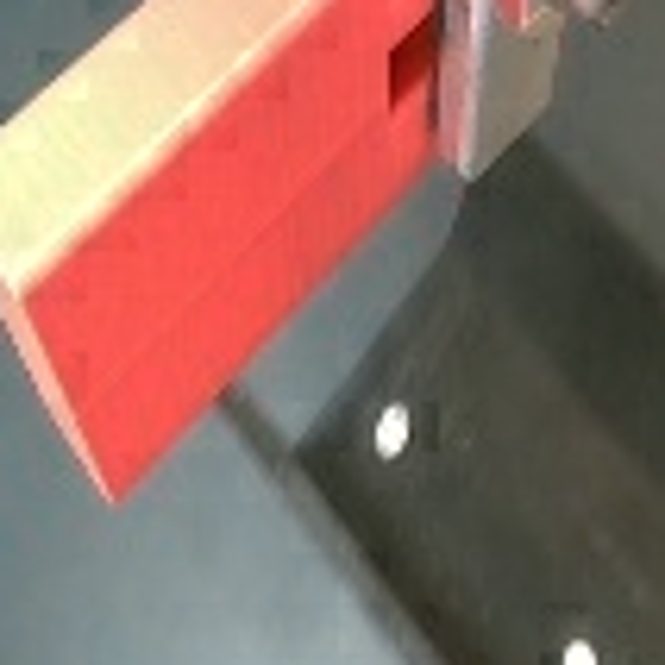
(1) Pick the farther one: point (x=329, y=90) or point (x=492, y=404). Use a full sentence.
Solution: Comparing point (x=329, y=90) with point (x=492, y=404), the object at greater depth is point (x=492, y=404).
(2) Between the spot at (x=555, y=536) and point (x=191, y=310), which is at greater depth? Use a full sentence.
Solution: As for the spot at (x=555, y=536) and point (x=191, y=310), the farther away is the spot at (x=555, y=536).
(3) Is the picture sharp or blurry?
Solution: Blurry and low-resolution
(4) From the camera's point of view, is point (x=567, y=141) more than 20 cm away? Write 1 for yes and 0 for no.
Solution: 1
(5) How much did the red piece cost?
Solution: Can't tell from the photo
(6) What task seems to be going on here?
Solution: A red block-like piece seems to be held or positioned near a dark surface, but the exact task isn't clear.
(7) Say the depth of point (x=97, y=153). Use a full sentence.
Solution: Relative to the camera, point (x=97, y=153) sits at a depth of 10.9 cm.
